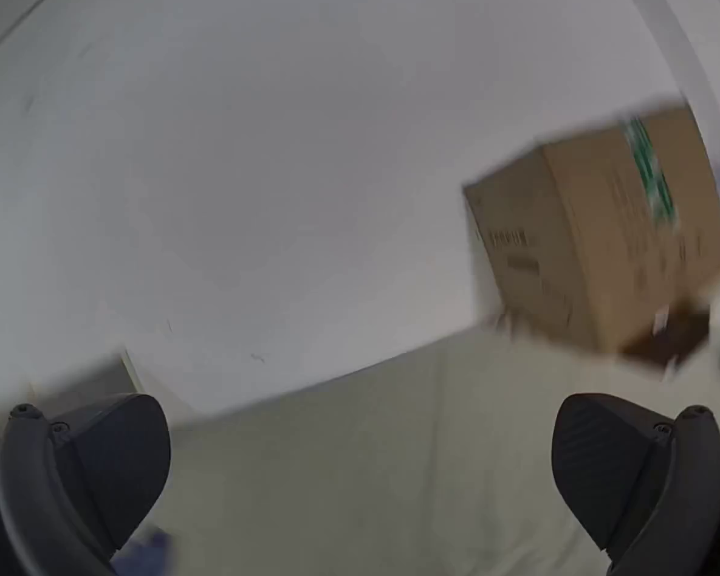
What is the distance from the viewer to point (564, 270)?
0.68 m

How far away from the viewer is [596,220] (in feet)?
1.90

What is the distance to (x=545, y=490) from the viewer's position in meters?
0.39

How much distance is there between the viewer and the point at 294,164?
3.853 feet

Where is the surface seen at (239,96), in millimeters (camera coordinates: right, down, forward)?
(-478, -735, 1147)

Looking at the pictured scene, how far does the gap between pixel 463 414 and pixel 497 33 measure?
4.607 ft

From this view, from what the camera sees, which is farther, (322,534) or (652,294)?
(652,294)

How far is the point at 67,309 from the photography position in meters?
1.27

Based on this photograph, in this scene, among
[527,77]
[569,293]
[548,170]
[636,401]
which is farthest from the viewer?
[527,77]

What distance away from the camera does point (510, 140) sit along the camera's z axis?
114.1cm

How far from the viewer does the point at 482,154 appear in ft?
3.78

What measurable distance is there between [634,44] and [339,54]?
1.48 m

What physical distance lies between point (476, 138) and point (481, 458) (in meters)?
1.07

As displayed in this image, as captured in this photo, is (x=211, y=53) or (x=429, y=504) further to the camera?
(x=211, y=53)

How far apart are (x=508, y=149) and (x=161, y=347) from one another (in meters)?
1.58

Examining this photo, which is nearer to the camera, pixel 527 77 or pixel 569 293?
pixel 569 293

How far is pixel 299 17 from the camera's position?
110.0cm

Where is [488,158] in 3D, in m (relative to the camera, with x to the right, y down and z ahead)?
(0.479, -0.468, 1.154)

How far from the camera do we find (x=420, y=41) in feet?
3.61

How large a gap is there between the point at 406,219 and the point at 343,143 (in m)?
0.36

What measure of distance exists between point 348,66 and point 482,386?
1.18 metres

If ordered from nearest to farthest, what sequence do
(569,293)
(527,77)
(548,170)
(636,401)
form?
(636,401) < (548,170) < (569,293) < (527,77)

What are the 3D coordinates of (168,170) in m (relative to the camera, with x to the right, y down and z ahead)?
(-0.771, -0.448, 1.186)
